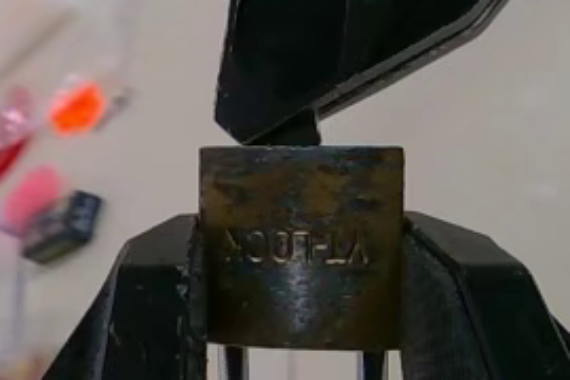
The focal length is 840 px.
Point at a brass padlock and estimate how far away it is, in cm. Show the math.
Pixel: (302, 248)
Edges: (301, 148), (301, 349)
Apparent size = 349 - 148 = 201 px
Real size ≈ 2.2 cm
Depth = focal length × real size / apparent size = 840 × 2.2 / 201 = 9.2 cm
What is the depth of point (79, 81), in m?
0.520
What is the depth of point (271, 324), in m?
0.093
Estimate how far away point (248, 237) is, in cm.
9.5
